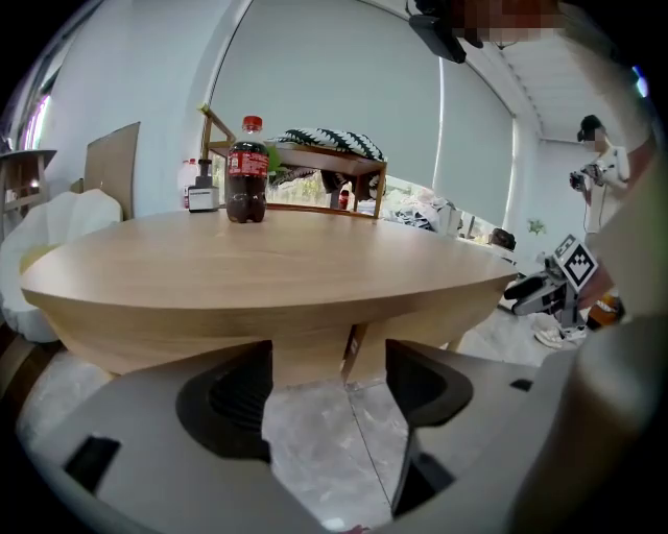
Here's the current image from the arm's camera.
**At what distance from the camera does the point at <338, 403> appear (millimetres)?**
around 373 millimetres

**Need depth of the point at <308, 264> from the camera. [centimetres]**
around 10.1 centimetres

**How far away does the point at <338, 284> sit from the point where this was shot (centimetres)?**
around 8.2 centimetres

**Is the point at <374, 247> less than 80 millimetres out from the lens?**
no

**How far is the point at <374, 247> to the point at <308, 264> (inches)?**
around 3.6 inches

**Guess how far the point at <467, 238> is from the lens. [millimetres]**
around 1562 millimetres

